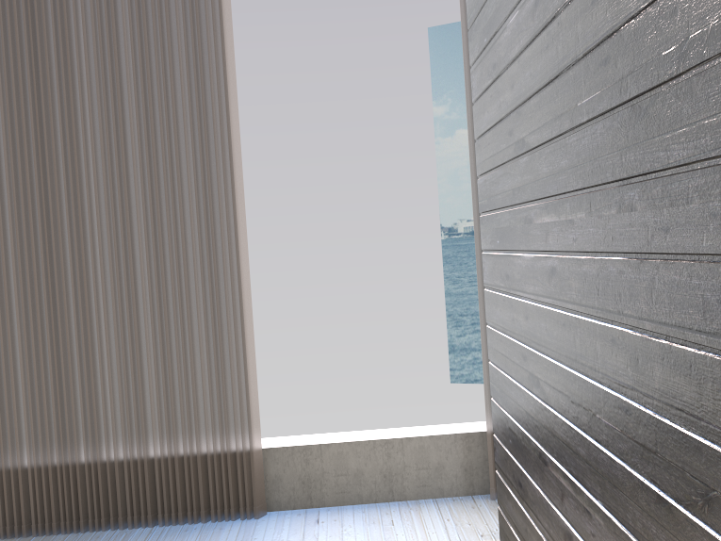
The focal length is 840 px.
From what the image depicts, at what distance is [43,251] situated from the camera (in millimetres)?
3285

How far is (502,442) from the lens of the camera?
2.72 m

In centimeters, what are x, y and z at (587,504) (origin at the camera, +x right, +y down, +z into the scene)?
(48, 50, 177)

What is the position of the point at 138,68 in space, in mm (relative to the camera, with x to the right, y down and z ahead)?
(-871, -792, 3287)

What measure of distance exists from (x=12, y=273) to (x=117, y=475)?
0.89 metres

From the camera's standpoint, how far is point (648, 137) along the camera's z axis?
1.29m

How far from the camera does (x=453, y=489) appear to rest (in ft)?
11.3

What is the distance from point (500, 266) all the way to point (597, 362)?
93 cm

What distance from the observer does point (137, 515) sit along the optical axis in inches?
131

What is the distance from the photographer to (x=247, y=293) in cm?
334

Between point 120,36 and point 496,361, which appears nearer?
point 496,361

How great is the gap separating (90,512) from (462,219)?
31.3 meters

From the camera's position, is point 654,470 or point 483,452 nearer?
point 654,470

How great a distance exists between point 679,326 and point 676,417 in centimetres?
14

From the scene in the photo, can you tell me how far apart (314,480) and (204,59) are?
1.74 metres

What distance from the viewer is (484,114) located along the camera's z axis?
264cm

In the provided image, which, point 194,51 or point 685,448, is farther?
point 194,51

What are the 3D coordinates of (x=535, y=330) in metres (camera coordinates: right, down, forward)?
(0.45, 0.15, 2.14)

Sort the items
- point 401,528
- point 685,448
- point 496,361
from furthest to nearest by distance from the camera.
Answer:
point 401,528
point 496,361
point 685,448

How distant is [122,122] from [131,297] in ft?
2.25

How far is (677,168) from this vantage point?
1.20 m

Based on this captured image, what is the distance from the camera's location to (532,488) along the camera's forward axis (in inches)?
90.7

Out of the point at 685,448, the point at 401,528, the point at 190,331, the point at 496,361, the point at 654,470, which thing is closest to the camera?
the point at 685,448
